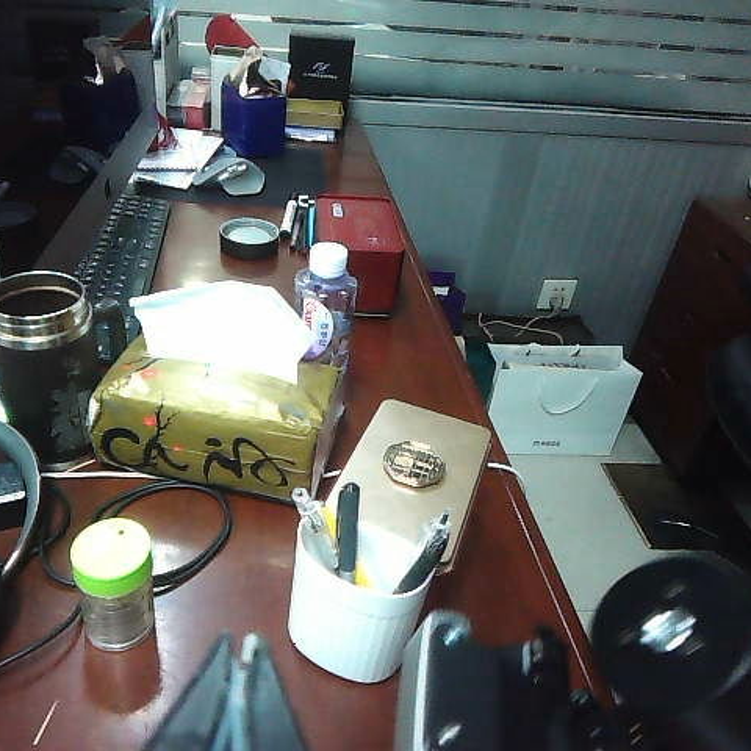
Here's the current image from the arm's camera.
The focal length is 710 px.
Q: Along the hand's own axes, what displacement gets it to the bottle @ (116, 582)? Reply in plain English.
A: The hand-frame displacement from the fingertips to the bottle @ (116, 582) is 11.3 centimetres to the left, 25.3 centimetres down and 26.6 centimetres forward.
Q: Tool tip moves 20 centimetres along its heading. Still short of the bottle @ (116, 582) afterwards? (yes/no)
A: Yes
